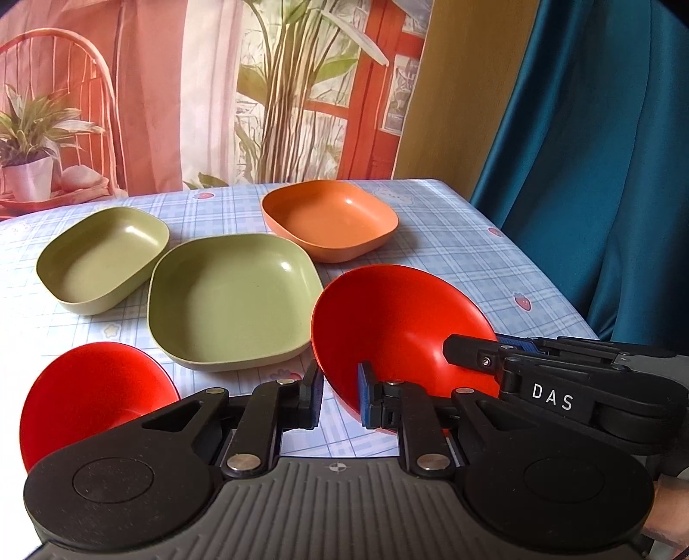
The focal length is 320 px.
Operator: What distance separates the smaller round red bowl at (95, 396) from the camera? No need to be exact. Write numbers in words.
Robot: Fifteen centimetres.
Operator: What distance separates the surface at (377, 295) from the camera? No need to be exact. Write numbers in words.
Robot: Twenty centimetres.
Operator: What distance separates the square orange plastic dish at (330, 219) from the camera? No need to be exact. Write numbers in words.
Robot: Thirty-eight centimetres.
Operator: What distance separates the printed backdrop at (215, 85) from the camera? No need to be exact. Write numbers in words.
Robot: Thirty-nine centimetres.
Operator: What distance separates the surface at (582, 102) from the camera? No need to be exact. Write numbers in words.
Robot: Thirty-six centimetres.
